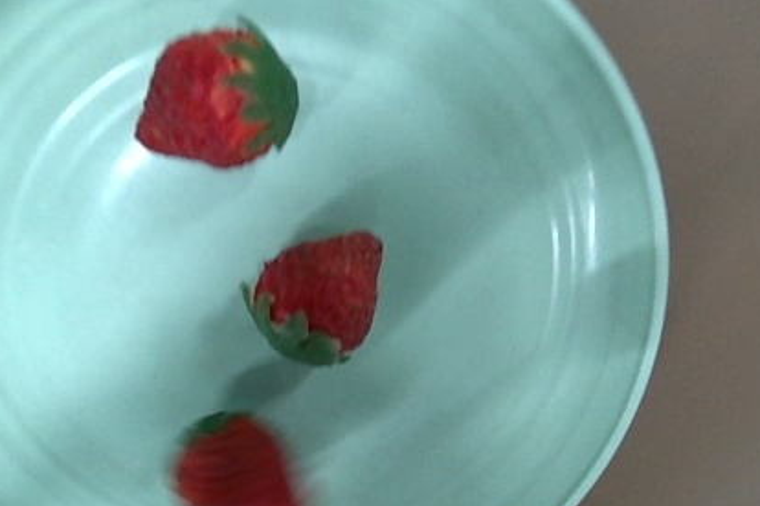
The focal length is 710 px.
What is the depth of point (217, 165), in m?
0.166
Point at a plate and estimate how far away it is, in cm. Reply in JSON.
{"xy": [37, 314], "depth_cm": 18.4}
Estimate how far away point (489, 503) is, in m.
0.204
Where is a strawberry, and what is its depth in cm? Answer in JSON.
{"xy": [221, 101], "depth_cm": 15.1}
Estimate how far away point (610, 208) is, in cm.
17.8
